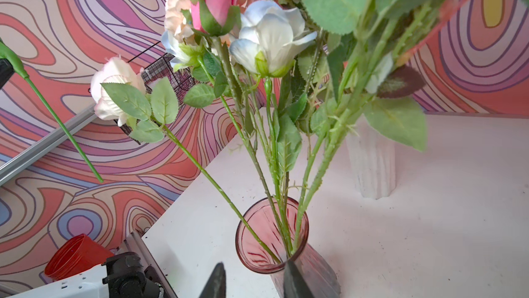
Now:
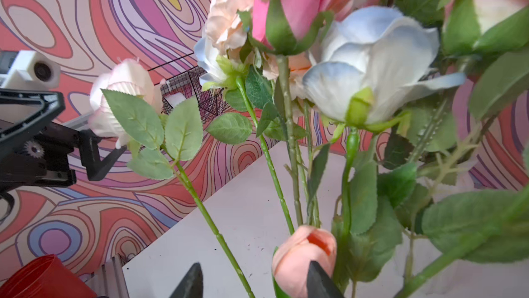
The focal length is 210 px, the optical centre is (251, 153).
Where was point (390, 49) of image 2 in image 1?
[269, 26]
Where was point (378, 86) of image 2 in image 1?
[269, 49]
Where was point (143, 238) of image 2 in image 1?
[153, 213]
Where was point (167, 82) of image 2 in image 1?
[146, 70]
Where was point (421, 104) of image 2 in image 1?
[307, 54]
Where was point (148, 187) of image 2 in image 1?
[148, 169]
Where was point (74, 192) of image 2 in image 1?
[87, 182]
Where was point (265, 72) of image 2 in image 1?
[213, 50]
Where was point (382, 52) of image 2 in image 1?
[265, 29]
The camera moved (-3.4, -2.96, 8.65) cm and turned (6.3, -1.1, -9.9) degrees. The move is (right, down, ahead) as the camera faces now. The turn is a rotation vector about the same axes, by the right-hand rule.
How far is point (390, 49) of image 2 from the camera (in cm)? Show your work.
Same point in image 1: (269, 26)
Lens distortion: small, but non-square pixels can throw off triangulation
Estimated depth ≈ 10.3 cm
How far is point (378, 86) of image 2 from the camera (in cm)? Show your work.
Same point in image 1: (269, 49)
Lens distortion: small, but non-square pixels can throw off triangulation
Estimated depth ≈ 11.0 cm
